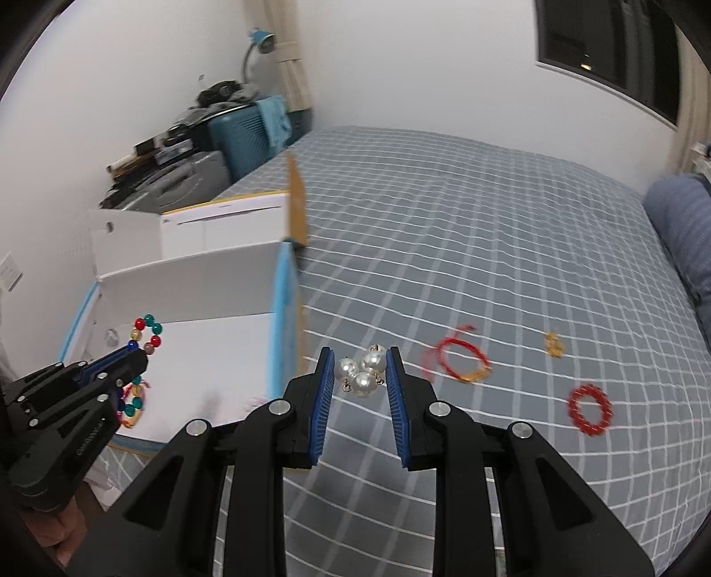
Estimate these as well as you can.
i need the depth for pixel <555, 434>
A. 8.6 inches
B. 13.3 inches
A
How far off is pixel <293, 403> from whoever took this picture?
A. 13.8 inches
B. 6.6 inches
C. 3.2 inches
C
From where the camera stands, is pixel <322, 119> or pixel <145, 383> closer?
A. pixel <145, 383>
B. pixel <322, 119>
A
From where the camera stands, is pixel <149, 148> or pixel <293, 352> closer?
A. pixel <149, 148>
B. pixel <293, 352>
B
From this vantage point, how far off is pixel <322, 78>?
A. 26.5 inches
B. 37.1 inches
B
